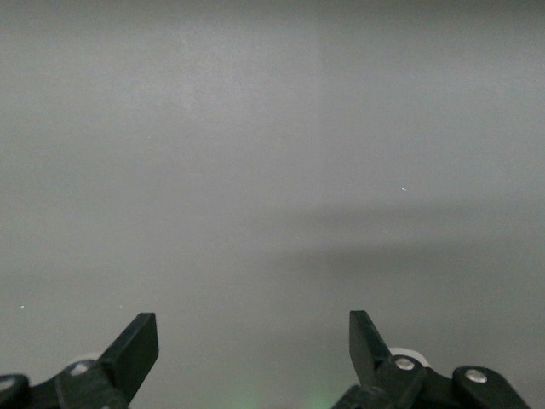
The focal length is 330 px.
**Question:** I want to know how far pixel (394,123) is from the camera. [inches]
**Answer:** 21.0 inches

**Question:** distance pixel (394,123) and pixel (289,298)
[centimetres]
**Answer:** 35.4 centimetres

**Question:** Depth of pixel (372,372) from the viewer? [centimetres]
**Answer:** 11.5 centimetres

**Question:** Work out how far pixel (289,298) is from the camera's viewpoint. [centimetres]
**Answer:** 60.7 centimetres

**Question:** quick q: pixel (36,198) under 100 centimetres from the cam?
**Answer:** yes

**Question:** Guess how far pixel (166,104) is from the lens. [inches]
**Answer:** 20.9 inches

